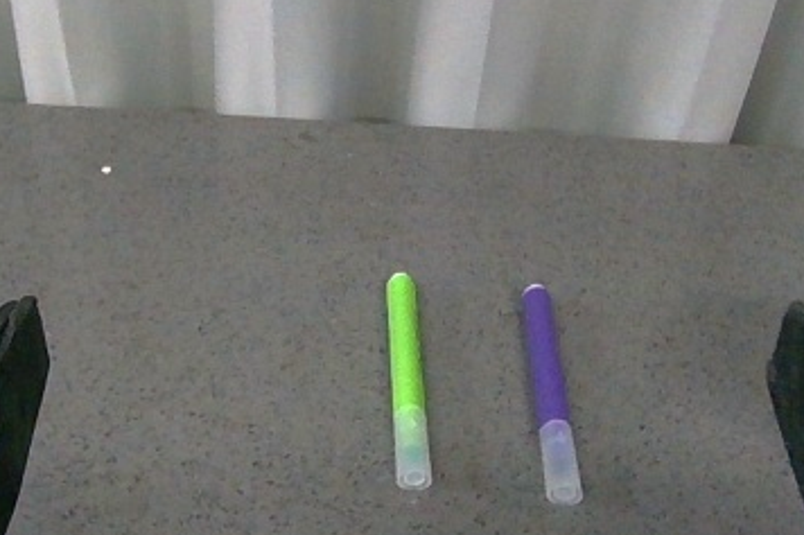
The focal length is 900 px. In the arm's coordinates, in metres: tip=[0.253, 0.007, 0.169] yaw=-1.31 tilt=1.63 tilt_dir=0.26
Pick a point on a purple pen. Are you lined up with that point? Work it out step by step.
Purple pen: at (545, 384)
Spot straight below the gripper: below the image
Gap right in the image ≈ 0.110 m
Gap up in the image ≈ 0.267 m
Image right, in the arm's axes = (cos(yaw), sin(yaw)) = (cos(-1.31), sin(-1.31)) = (0.258, -0.966)
Image up, in the arm's axes = (-sin(yaw), cos(yaw)) = (0.966, 0.258)
Move = gap right × image right + gap up × image up = 0.110 × (0.258, -0.966) + 0.267 × (0.966, 0.258) = (0.286, -0.037) m
New position = tip + move = (0.253, 0.007) + (0.286, -0.037) = (0.539, -0.030) m
Distance to move = √(0.286² + (-0.037)²) = 0.288 m
Lined up (within 0.02 m)? 0.288 ≥ 0.02, so no
